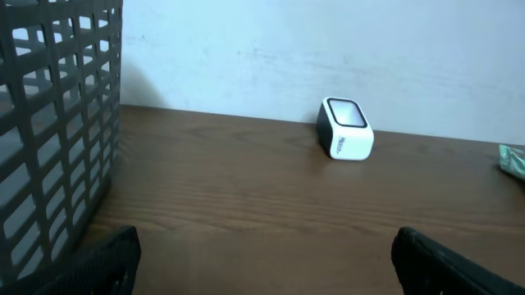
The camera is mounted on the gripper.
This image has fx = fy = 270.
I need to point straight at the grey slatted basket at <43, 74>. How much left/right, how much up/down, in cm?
left: 13.7, up: 4.1
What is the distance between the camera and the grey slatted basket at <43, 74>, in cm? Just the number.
16.4
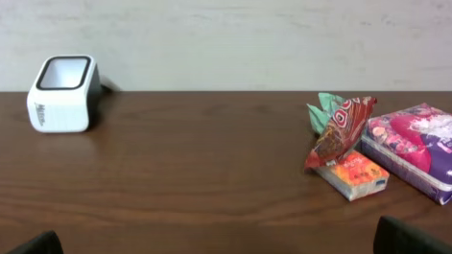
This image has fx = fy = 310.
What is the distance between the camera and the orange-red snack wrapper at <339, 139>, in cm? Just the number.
37.0
